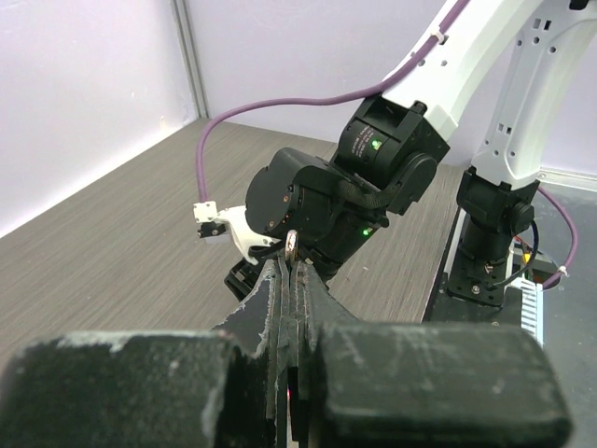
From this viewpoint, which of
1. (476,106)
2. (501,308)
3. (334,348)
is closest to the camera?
(334,348)

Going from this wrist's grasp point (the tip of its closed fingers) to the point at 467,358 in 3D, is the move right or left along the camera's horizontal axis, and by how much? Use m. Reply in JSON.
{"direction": "right", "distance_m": 0.019}

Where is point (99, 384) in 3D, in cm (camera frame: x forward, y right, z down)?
(3.1, -1.7, 1.4)

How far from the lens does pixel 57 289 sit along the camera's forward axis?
543mm

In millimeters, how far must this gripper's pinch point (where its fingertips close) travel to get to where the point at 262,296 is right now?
45

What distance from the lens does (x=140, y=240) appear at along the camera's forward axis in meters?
0.623

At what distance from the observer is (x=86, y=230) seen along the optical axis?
656 millimetres

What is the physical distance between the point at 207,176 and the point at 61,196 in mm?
297

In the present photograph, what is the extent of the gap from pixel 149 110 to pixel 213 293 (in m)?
0.587

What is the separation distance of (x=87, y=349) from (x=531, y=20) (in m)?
0.443

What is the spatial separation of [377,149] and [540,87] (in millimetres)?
213

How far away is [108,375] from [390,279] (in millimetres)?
514

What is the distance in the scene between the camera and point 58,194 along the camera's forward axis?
0.739 metres

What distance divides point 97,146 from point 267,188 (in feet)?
2.254

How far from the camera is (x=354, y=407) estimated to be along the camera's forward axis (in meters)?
0.030

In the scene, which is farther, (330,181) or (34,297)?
(34,297)

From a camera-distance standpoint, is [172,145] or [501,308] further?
[172,145]

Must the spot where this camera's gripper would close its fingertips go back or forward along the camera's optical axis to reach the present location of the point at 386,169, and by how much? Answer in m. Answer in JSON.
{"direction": "forward", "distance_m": 0.128}

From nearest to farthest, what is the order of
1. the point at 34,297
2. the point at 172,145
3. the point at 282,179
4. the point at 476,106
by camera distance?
the point at 282,179 < the point at 34,297 < the point at 476,106 < the point at 172,145

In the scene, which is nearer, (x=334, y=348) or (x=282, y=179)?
(x=334, y=348)

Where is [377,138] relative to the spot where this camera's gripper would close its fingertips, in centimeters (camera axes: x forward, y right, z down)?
(13.6, 6.4, -8.6)

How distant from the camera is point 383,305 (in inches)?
19.15

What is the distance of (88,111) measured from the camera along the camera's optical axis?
2.485ft

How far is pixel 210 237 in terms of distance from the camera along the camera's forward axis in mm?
368

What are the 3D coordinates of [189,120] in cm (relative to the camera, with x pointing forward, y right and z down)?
(101.1, -30.3, -29.1)

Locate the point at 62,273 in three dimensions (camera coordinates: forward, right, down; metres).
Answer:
(0.572, -0.374, 0.074)

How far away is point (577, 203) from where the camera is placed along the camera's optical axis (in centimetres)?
63.9
